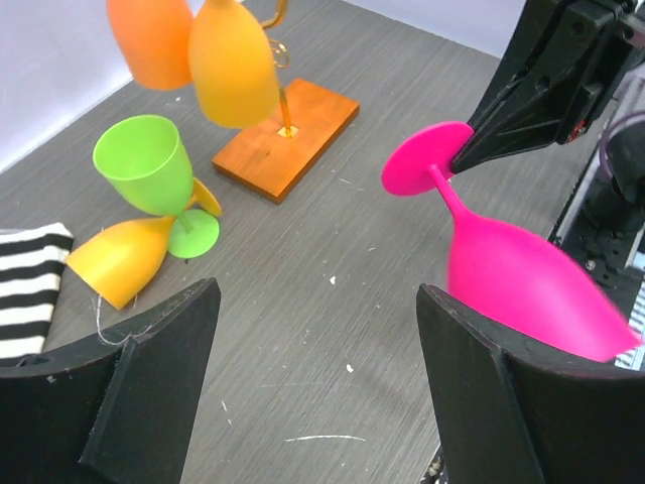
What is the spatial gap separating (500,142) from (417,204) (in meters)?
0.25

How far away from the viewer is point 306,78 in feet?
2.19

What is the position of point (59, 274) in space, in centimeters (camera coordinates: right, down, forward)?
(-32.9, 3.9, 48.8)

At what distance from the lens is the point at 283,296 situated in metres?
0.47

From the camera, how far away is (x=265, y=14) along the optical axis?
770 mm

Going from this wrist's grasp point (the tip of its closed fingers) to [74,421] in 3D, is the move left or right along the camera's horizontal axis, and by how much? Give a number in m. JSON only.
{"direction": "left", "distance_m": 0.037}

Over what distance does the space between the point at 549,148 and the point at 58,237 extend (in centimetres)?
68.9

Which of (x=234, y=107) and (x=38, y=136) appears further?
(x=38, y=136)

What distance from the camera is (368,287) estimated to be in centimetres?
47.5

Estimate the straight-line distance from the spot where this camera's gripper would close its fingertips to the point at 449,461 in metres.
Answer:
0.07

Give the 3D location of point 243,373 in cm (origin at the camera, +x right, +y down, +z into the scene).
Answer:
(-8.7, 14.2, 43.0)

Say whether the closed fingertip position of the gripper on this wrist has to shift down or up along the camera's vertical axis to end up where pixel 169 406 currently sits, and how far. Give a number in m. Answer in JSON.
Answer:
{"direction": "down", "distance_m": 0.025}

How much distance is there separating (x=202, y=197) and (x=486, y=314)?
0.38 m

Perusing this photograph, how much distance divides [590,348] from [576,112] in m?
0.17

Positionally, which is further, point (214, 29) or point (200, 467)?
point (200, 467)

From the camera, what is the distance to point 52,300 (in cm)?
46.8

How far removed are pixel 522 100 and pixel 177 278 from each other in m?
0.41

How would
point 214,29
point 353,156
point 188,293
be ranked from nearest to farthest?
point 188,293 → point 214,29 → point 353,156

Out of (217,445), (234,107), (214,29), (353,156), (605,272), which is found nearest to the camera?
(214,29)

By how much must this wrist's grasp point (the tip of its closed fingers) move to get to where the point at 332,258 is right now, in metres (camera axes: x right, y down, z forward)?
(0.014, 0.002, 0.347)

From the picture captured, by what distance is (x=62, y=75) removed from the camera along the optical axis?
61.6 centimetres

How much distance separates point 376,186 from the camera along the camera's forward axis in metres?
0.55

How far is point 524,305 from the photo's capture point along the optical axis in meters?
0.20

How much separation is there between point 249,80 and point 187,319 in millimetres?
292

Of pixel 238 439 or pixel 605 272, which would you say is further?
pixel 605 272

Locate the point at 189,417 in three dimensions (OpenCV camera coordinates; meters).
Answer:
(-0.039, 0.052, 0.116)

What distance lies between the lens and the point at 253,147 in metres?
0.57
